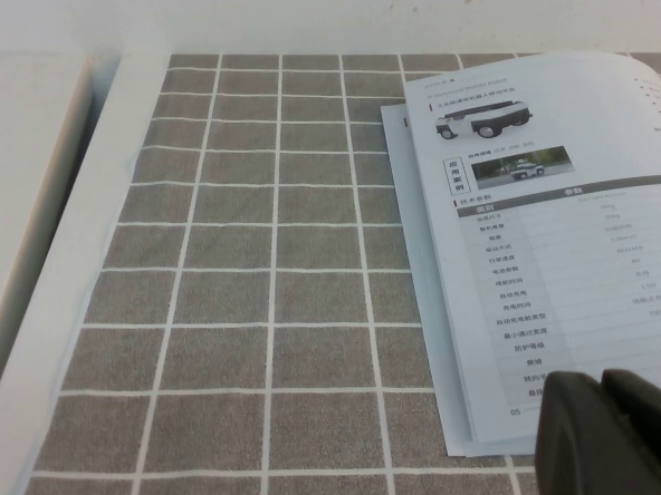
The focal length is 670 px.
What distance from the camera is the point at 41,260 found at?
1.256ft

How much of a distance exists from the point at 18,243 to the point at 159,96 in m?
0.174

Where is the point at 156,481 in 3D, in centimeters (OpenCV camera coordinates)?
(-6.6, 8.9, 25.8)

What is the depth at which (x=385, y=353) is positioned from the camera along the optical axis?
30.8 cm

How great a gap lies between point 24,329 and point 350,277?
0.159 m

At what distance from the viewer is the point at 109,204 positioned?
0.395 meters

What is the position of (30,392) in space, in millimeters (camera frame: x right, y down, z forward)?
(-128, 62, 290)

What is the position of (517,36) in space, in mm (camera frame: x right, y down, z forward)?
(156, -177, 569)

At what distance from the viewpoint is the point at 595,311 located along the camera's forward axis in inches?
12.01

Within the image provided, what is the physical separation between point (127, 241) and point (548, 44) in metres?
0.398

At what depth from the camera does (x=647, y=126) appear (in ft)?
1.311

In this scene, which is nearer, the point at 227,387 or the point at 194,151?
the point at 227,387

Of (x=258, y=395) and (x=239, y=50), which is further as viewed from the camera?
(x=239, y=50)

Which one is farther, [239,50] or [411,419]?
[239,50]

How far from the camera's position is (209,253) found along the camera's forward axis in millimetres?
361

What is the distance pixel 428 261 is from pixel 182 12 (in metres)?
0.310

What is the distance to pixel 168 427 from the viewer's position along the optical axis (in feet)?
0.907

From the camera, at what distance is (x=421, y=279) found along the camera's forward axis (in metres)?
0.348

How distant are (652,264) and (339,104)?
256mm

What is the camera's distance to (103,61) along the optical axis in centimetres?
55.7
